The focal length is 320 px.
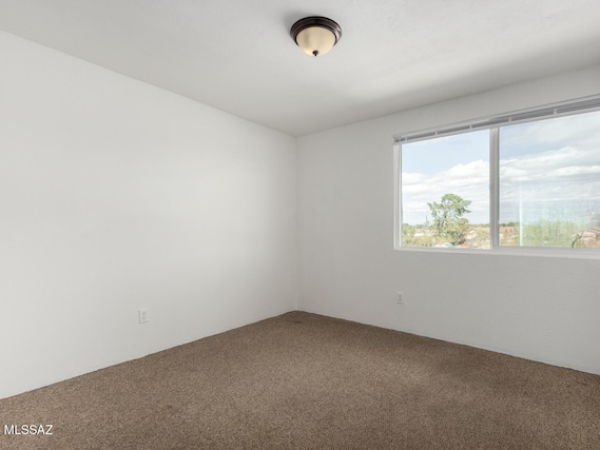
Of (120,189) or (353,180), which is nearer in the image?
(120,189)

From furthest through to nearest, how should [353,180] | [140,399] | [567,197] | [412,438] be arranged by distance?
[353,180] → [567,197] → [140,399] → [412,438]

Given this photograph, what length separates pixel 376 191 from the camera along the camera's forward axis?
3844 millimetres

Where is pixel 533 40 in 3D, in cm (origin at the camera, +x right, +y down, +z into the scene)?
(162, -128, 224)

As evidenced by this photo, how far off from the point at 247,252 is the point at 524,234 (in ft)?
9.46

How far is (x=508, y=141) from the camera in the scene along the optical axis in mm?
3019

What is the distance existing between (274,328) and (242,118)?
2524 millimetres

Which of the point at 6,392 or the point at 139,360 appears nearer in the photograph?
the point at 6,392

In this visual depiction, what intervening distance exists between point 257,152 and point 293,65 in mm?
1600

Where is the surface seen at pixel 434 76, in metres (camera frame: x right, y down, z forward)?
(1.17, -1.29, 2.80)

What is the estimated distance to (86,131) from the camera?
2.57m

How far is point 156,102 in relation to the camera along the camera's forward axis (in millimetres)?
3023

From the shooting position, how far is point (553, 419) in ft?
6.38

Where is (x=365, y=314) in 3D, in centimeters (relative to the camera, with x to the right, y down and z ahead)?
(80, 109, 393)

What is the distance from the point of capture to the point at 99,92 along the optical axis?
2.64 metres

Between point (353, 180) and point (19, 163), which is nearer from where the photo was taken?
point (19, 163)

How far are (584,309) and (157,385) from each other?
337 centimetres

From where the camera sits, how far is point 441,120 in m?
3.38

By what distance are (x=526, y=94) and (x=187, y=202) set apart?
333 cm

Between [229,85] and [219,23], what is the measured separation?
3.03 feet

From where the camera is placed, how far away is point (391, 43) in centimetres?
230

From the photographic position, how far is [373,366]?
270cm

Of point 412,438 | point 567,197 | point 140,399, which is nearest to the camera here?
point 412,438
